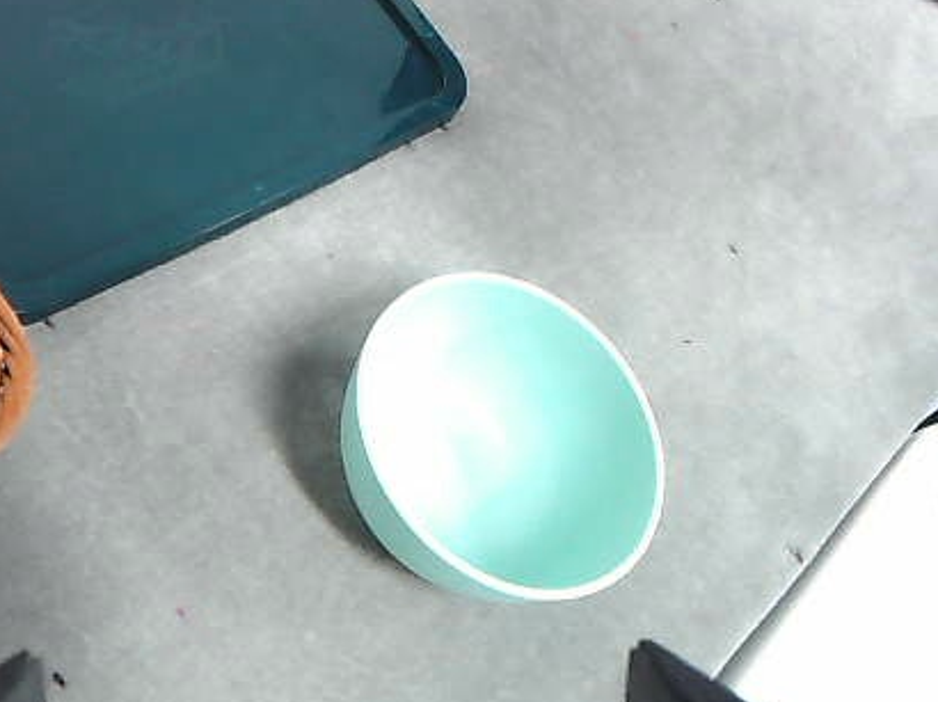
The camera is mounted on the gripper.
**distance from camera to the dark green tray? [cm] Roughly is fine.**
The z-distance from the camera to the dark green tray is 41 cm.

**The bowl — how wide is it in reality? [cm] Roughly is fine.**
A gripper closing on the bowl needs an opening of about 12 cm.

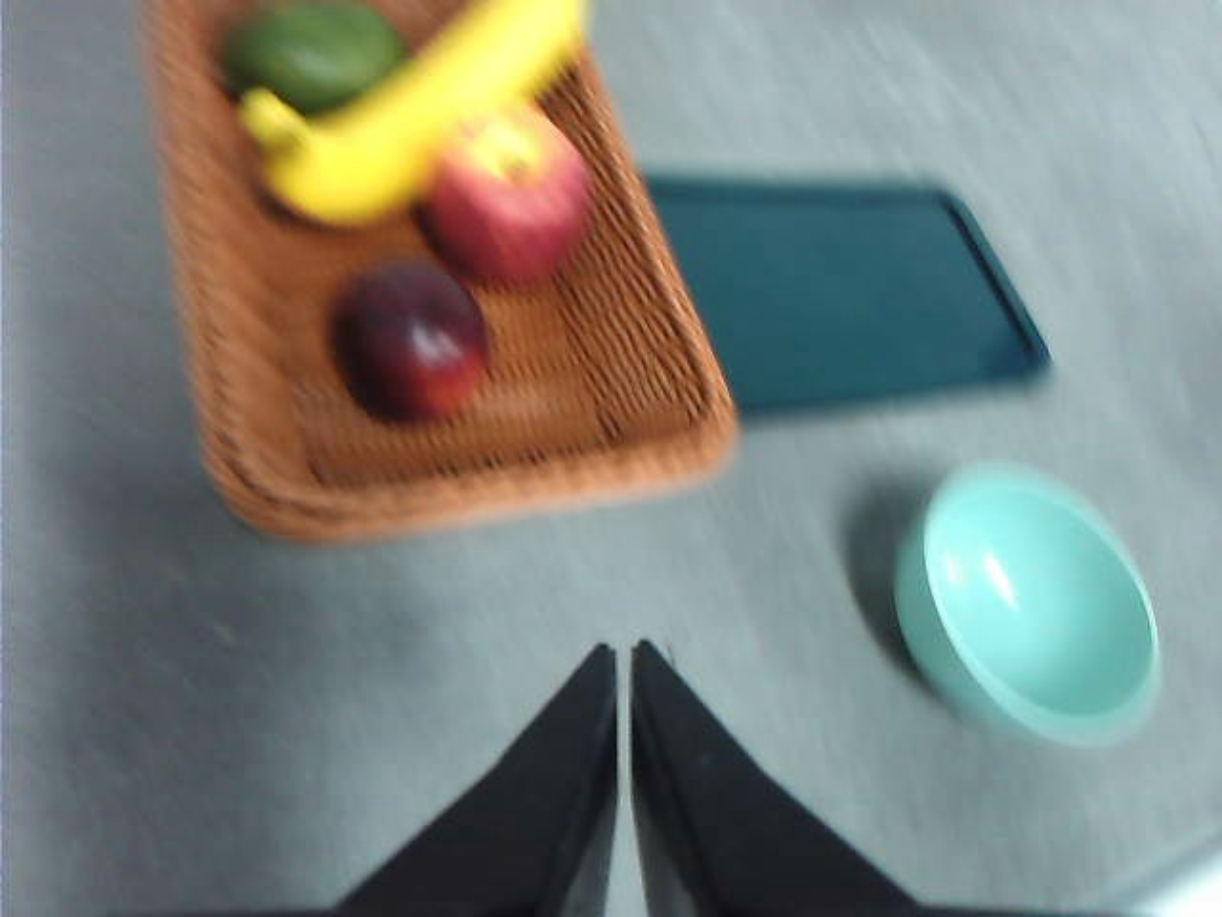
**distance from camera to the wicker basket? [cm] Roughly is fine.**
The z-distance from the camera to the wicker basket is 38 cm.

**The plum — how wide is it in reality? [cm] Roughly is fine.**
A gripper closing on the plum needs an opening of about 6 cm.

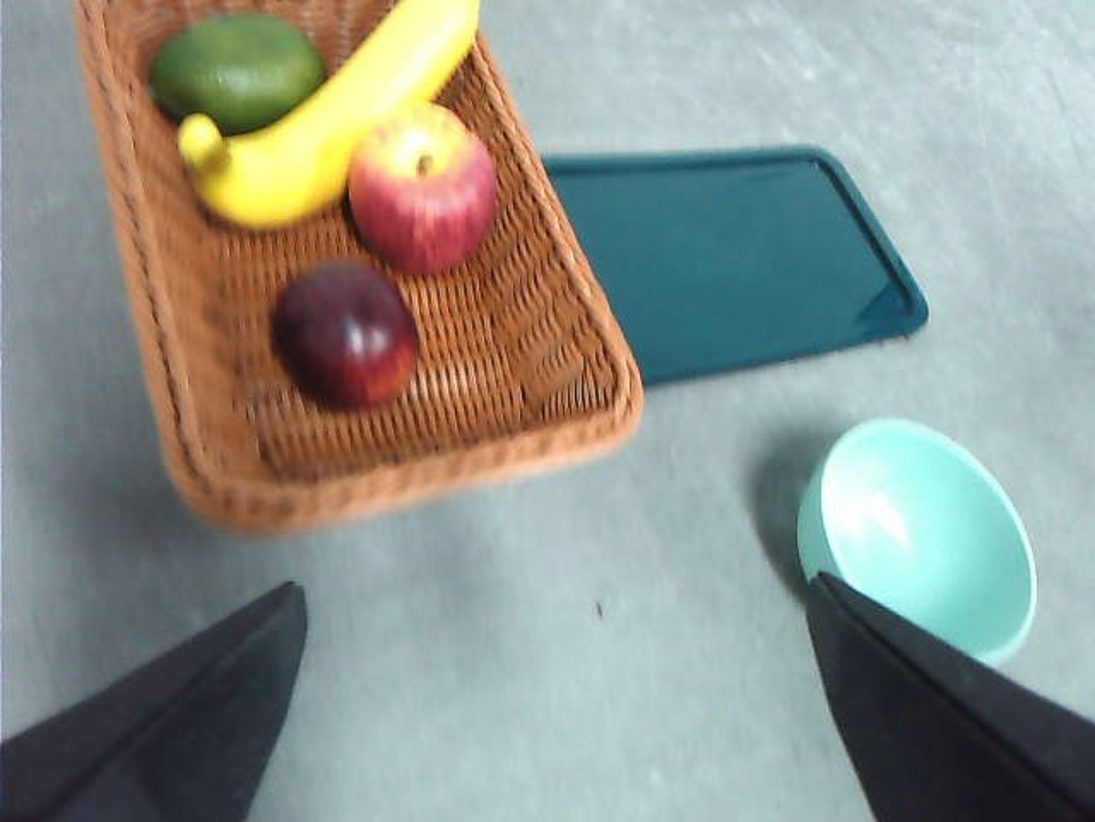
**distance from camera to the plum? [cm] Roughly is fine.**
The z-distance from the camera to the plum is 31 cm.

